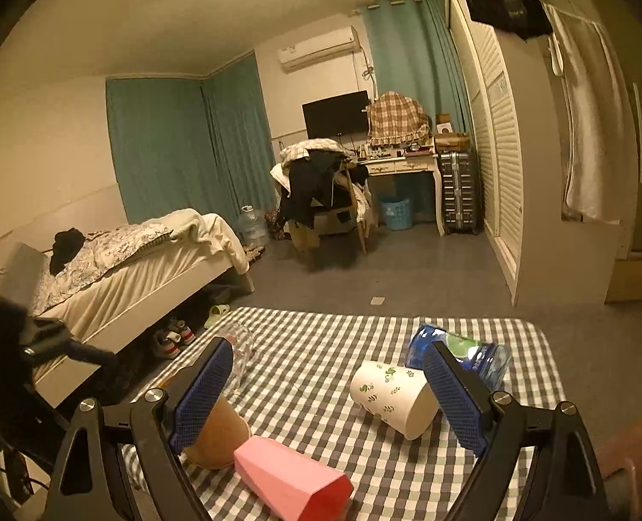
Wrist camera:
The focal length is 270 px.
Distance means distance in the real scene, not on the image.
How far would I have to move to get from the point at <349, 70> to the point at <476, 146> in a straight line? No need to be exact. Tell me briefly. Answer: Around 1.5 m.
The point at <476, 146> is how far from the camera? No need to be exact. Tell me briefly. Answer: The point at <476, 146> sits about 2.0 m away.
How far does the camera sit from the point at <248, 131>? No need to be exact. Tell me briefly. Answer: Estimated at 3.1 m.
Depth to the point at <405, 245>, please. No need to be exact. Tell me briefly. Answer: The camera is 2.2 m from the point at <405, 245>.
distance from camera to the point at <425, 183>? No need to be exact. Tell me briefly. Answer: Close to 2.3 m.
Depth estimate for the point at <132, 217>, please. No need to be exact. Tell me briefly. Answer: Approximately 2.3 m.
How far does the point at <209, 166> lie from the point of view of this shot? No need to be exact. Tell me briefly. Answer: Looks like 3.3 m.
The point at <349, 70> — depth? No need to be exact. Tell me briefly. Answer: Maybe 2.3 m.
